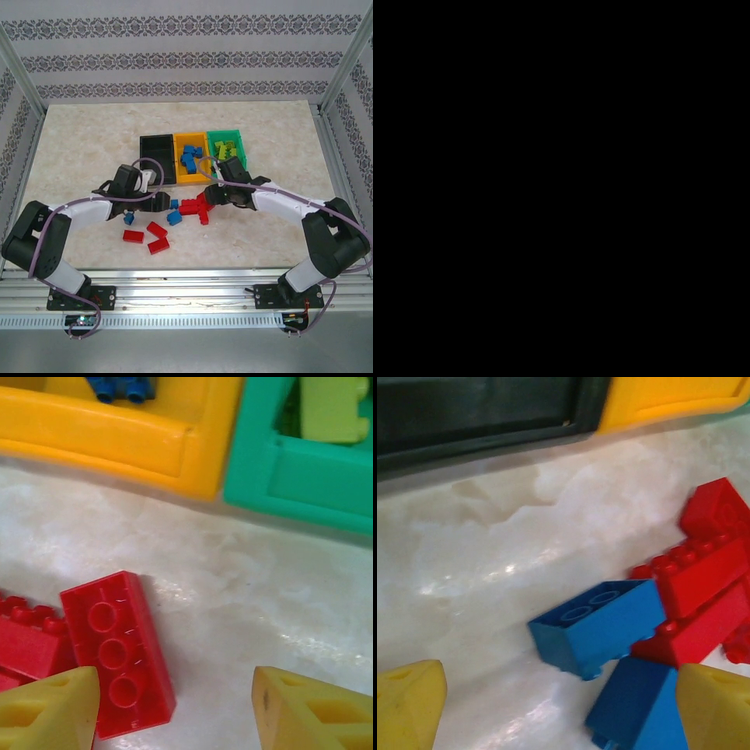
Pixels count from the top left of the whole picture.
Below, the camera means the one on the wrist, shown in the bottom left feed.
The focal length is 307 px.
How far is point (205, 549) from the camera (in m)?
0.15
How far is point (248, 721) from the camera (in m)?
0.14
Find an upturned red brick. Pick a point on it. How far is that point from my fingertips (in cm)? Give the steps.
Where the fingertips would meet: at (176, 682), depth ≈ 9.3 cm
Upturned red brick: at (118, 652), depth ≈ 12.7 cm
Forward = object depth - fingertip depth = 12.7 - 9.3 = 3.4 cm
Right of the fingertips ≈ -2.4 cm
Down from the fingertips ≈ 0.0 cm
Total distance = √(forward² + right² + down²) = √(3.4² + (-2.4)² + 0.0²) = 4.2 cm
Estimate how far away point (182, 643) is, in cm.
14.6
